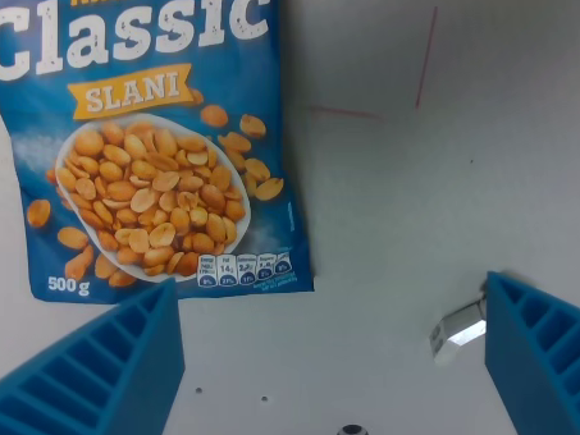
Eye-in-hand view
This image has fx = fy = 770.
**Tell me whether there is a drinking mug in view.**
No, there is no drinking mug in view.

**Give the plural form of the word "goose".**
Geese

**From where this photo was taken, how far away is the blue snack bag near (136,105), in centimetres?**
33.0 centimetres

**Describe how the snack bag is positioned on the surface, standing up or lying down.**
Lying flat

**How far is the spot at pixel (333,319) from me, looking through this camera, in centimetres?**
40.5 centimetres

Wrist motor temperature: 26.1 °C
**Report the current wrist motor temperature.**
The wrist motor temperature is 26.1 °C.

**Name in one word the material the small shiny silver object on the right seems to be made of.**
Metal

**Camera distance of the pale grey table near (526,142), in centimetres?**
36.2 centimetres

